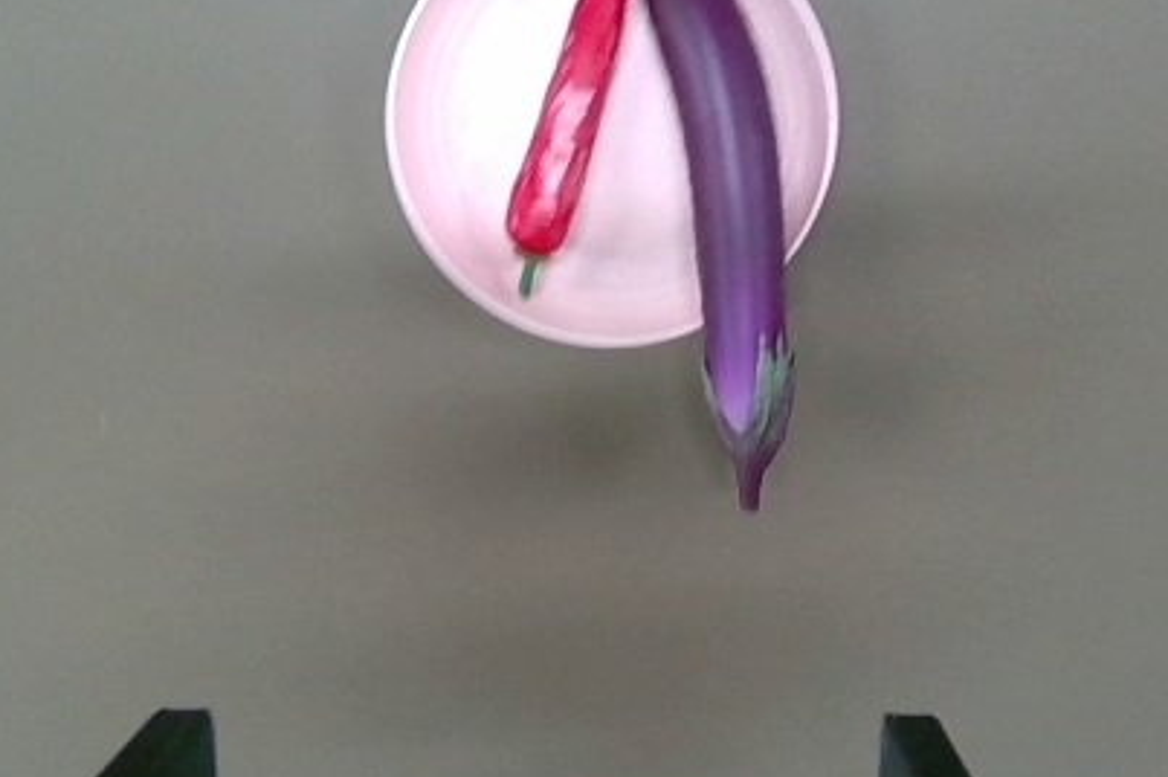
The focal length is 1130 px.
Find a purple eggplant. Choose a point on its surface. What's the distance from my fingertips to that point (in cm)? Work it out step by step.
Where the fingertips would meet: at (552, 739), depth ≈ 16.4 cm
Purple eggplant: at (702, 27), depth ≈ 45.6 cm
Ahead = object depth − fingertip depth = 45.6 − 16.4 = 29.2 cm
Right of the fingertips ≈ 4.3 cm
Down from the fingertips ≈ -17.9 cm
Total distance = √(ahead² + right² + down²) = √(29.2² + 4.3² + (-17.9)²) = 34.5 cm
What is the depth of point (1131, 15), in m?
0.503
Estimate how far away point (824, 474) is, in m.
0.560
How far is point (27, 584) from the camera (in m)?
0.586
